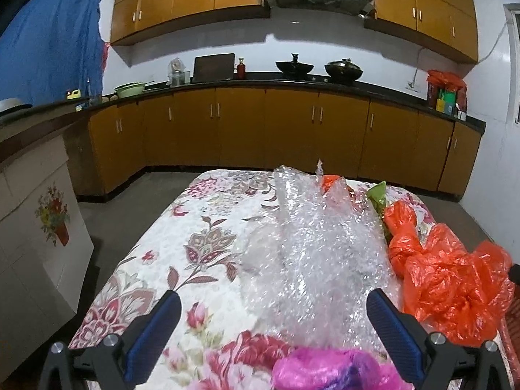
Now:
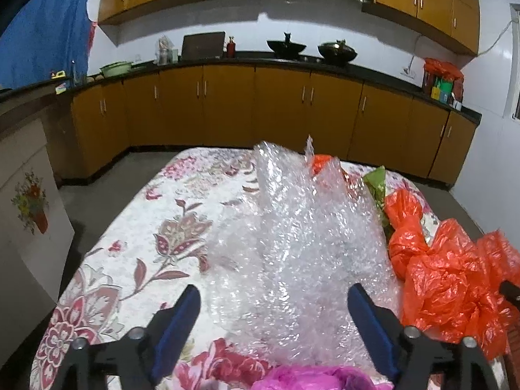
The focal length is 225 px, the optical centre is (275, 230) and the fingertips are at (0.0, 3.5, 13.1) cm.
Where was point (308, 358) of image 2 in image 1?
[321, 341]
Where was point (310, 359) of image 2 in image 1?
[324, 343]
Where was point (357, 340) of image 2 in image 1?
[363, 328]
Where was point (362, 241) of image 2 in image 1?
[365, 246]
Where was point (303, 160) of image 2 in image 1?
[315, 180]
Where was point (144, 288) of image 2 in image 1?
[177, 291]
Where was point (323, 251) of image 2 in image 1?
[332, 253]
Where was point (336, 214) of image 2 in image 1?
[342, 225]
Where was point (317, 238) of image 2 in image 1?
[327, 243]
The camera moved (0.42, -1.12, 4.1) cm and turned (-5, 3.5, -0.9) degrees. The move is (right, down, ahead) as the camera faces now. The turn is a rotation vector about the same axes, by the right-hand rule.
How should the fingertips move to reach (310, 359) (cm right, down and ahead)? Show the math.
Match in image 1: (324, 343)
Lens distortion: too large to triangulate
Depth ≈ 13.6 cm
Right of the camera ≈ 2.5 cm
Down from the camera ≈ 9.0 cm
From the fingertips = (right, down, depth) − fingertips = (2.5, 9.0, 13.6) − (0.0, 3.5, 13.1) = (2.5, 5.5, 0.5) cm
If I closed now, would that point be between the fingertips? no
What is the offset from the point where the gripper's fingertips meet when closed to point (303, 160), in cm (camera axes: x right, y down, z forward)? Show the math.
Match in image 1: (315, 180)
Lens distortion: small
Without the rotation = (315, 180) rotated by (5, -3.5, 0.9) degrees = (303, 160)
Parallax in x = 303 − 303 = 0 px, too small to triangulate
Depth ≈ 21.7 cm
Right of the camera ≈ 2.9 cm
Down from the camera ≈ -7.0 cm
From the fingertips = (right, down, depth) − fingertips = (2.9, -7.0, 21.7) − (0.0, 3.5, 13.1) = (2.9, -10.5, 8.6) cm
If I closed now, would that point be between the fingertips? no
